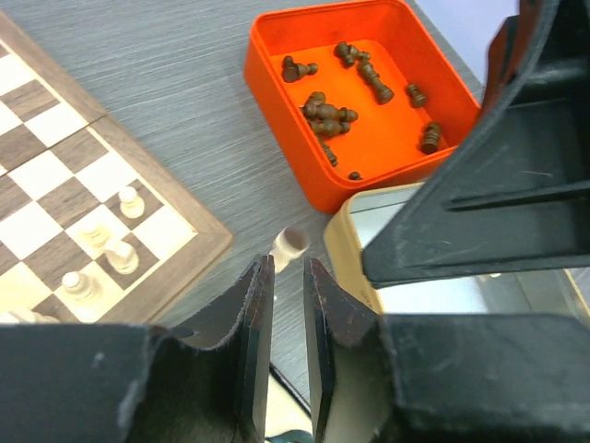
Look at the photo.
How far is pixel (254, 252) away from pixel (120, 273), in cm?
10.3 centimetres
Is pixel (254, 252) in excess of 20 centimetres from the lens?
yes
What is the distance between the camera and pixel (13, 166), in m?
0.252 metres
